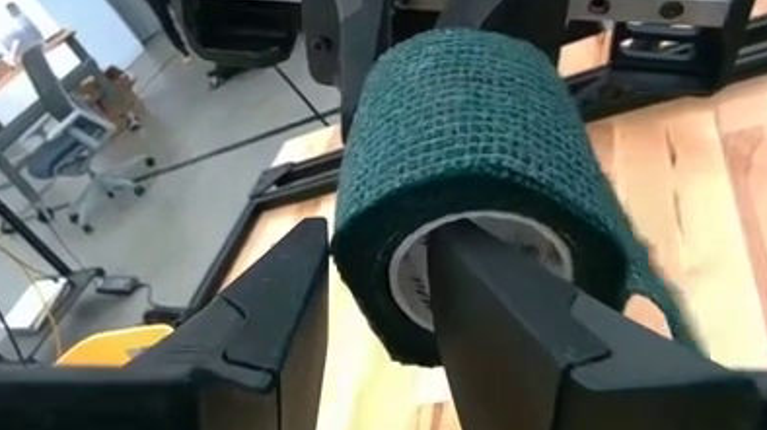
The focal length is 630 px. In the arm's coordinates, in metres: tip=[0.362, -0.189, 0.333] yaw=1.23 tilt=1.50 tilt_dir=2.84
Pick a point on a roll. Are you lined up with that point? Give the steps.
Roll: pixel (466, 170)
Spot straight below the gripper: (384, 246)
Error right in the image ≈ 0.019 m
Error up in the image ≈ -0.005 m (measured in the arm's xy plane; from this camera angle, the point appears above the landing spot)
Image right, in the arm's axes = (cos(yaw), sin(yaw)) = (cos(1.23), sin(1.23)) = (0.334, 0.942)
Image up, in the arm's axes = (-sin(yaw), cos(yaw)) = (-0.942, 0.334)
Move = error right · image right + error up · image up = 0.019 · (0.334, 0.942) + (-0.005) · (-0.942, 0.334) = (0.011, 0.016) m
Goal = tip + move = (0.362, -0.189) + (0.011, 0.016) = (0.373, -0.173) m
Distance to move = √(0.011² + 0.016²) = 0.019 m
Lined up (within 0.02 m)? 0.019 < 0.02, so yes
